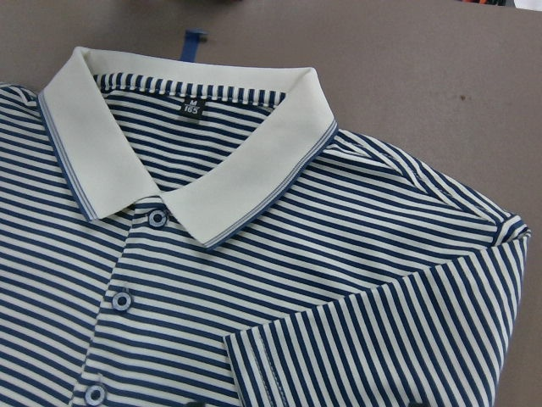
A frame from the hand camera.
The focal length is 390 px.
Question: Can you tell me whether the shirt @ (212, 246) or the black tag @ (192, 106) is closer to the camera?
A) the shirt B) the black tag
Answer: A) the shirt

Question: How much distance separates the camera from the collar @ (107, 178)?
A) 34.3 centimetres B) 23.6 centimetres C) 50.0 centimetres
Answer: B) 23.6 centimetres

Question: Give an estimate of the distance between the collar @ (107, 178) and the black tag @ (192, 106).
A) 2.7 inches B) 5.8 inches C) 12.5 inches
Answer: A) 2.7 inches

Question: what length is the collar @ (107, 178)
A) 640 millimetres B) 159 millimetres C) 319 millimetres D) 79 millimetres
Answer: B) 159 millimetres

